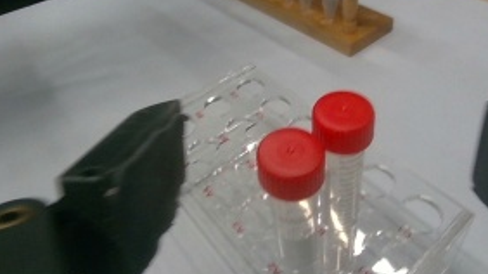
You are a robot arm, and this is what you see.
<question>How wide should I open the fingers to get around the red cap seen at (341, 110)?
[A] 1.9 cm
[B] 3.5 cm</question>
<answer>A</answer>
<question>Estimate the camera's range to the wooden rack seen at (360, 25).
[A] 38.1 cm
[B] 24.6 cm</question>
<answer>A</answer>
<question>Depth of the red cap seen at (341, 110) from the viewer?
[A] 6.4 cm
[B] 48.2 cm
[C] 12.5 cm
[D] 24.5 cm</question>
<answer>C</answer>
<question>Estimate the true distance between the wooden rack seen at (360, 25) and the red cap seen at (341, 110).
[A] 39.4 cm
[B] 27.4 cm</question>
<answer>B</answer>
